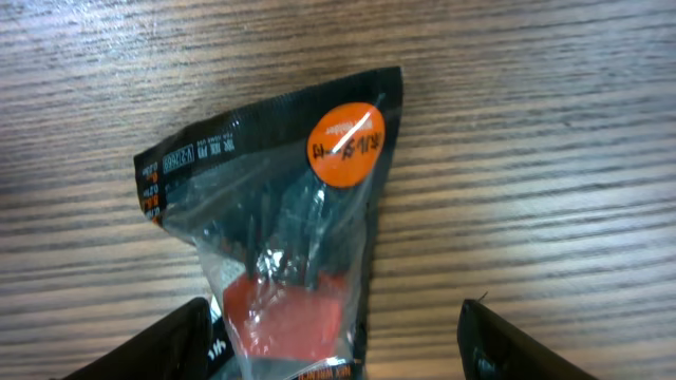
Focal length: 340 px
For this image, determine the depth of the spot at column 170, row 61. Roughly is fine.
approx. 0.09 m
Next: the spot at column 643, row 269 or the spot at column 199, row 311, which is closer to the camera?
the spot at column 199, row 311
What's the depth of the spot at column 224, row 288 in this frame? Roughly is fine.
approx. 0.09 m
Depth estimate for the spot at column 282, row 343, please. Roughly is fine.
approx. 0.10 m
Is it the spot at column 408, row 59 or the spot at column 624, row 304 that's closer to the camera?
the spot at column 408, row 59
